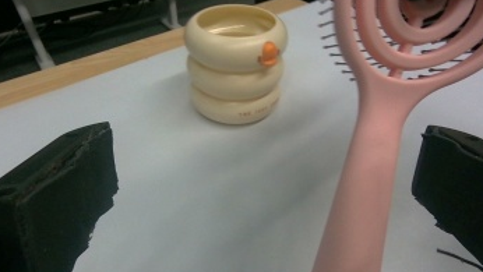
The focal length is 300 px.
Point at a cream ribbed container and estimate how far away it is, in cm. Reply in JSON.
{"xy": [228, 87], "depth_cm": 29.1}
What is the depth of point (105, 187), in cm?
8.1
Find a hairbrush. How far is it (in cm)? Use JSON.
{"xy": [402, 36], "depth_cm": 12.2}
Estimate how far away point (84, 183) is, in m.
0.072
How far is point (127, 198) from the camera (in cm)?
25.7
